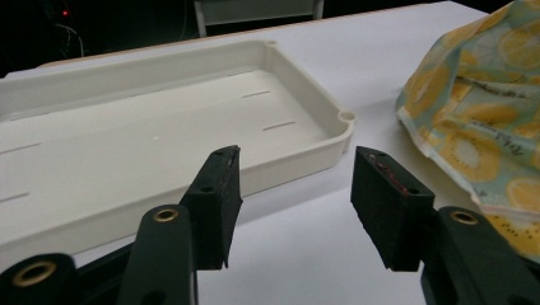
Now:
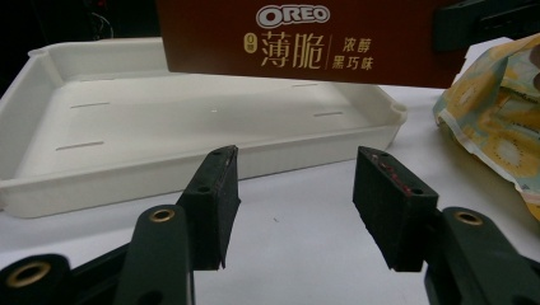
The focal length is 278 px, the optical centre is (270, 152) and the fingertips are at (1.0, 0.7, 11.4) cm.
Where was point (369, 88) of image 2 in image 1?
[319, 93]
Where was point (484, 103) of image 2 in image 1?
[439, 99]
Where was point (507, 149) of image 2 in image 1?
[465, 150]
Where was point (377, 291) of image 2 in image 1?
out of view
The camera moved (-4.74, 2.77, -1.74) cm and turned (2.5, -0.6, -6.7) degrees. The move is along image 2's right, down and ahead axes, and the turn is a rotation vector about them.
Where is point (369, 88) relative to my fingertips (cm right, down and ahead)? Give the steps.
Same point in image 1: (319, 93)
Lens distortion: small
Corrected for the turn = (319, 93) rotated by (-2.5, 0.6, 6.7) degrees = (327, 112)
Parallax in x = 327 - 369 = -42 px
Pixels from centre = 327 - 270 = 57 px
Depth = (focal length * move right - pixels from centre * move ahead) / parallax = (278 * (-4.74) - 57 * (-1.74)) / (-42) = (-1317.72 - (-99.18)) / (-42) = -1218.54 / (-42) = 29.0 cm
Right of the camera ~ 10.5 cm
Down from the camera ~ -6.8 cm
Offset = (right, down, depth) - fingertips = (10.5, -6.8, 29.0) - (1.0, 0.7, 11.4) = (9.5, -7.5, 17.6) cm
Is that point where the fingertips would close? no
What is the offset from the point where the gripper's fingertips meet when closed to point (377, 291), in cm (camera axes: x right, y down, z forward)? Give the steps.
Same point in image 1: out of view, so can't triangulate
Depth by eye ~ 16.4 cm
Right of the camera = (x - centre x) * depth / focal length = (377 - 270) * 16.4 / 278 = 6.3 cm
Down from the camera = (y - centre y) * depth / focal length = (291 - 152) * 16.4 / 278 = 8.2 cm
Offset = (right, down, depth) - fingertips = (6.3, 8.2, 16.4) - (1.0, 0.7, 11.4) = (5.3, 7.5, 5.0) cm
Is that point where the fingertips would close? no
